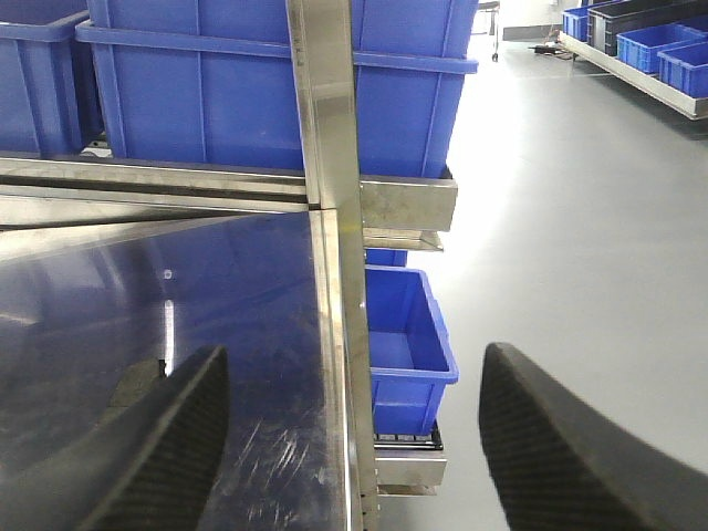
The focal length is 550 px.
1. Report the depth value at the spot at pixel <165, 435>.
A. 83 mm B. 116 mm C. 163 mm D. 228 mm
A
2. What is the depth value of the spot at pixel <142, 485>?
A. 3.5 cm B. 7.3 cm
B
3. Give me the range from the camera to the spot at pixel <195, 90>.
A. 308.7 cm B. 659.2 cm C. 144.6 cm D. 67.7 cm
D
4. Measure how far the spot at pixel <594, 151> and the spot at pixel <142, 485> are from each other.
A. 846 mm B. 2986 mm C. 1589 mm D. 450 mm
B
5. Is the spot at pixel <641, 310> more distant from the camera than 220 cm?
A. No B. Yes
A
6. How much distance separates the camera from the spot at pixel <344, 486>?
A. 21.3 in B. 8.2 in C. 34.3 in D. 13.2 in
D
